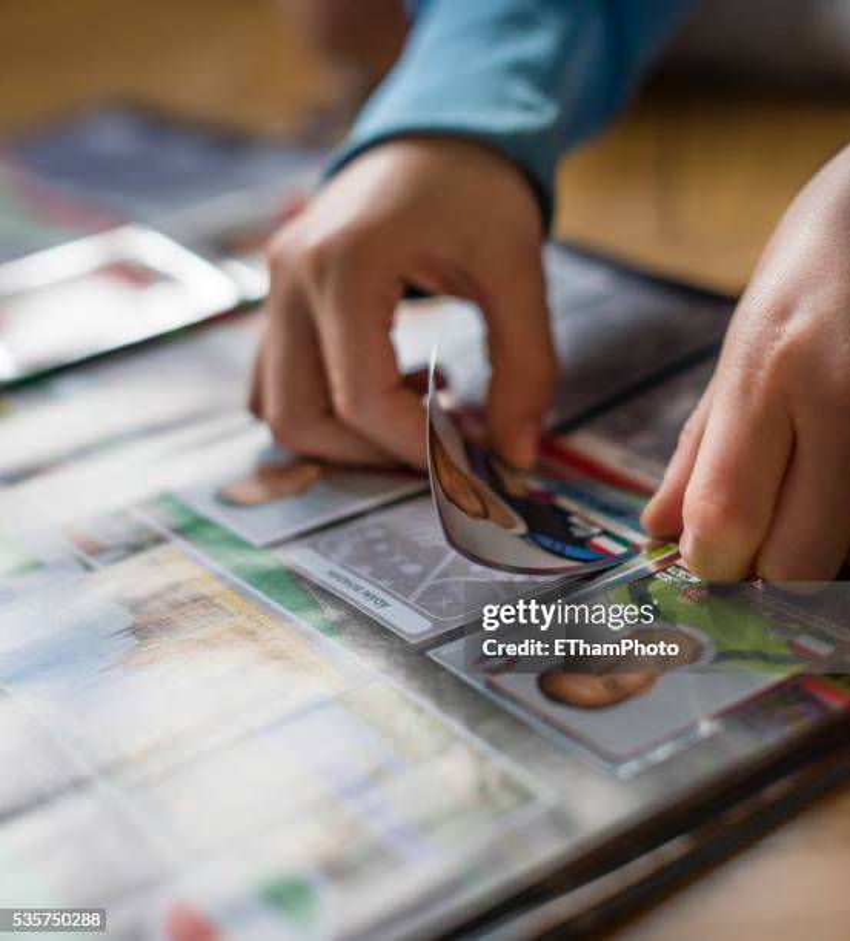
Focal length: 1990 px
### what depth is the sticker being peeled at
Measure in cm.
48.6

